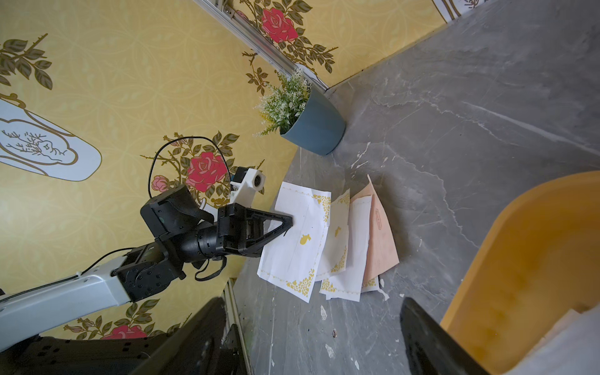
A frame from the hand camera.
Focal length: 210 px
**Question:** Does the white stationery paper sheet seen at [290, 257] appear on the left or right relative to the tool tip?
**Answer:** left

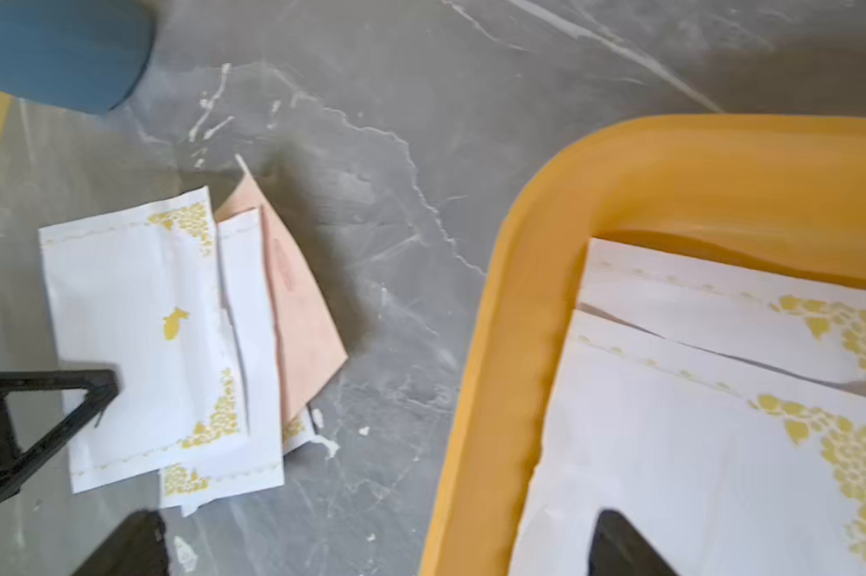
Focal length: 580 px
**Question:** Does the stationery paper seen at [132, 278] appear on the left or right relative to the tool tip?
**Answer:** left

